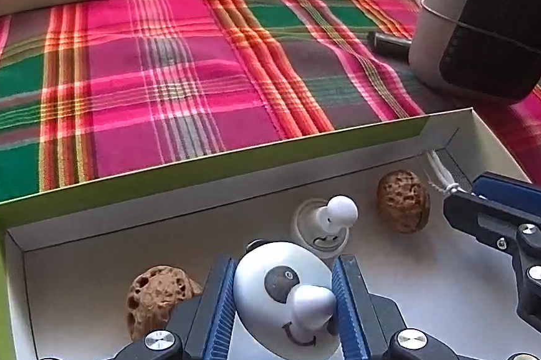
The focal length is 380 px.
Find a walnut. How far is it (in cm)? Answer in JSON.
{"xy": [402, 195], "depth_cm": 16.5}
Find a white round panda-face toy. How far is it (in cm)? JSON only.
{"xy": [283, 306], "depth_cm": 10.7}
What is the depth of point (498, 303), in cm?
16.4
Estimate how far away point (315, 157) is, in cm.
16.9
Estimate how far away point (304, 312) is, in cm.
10.1
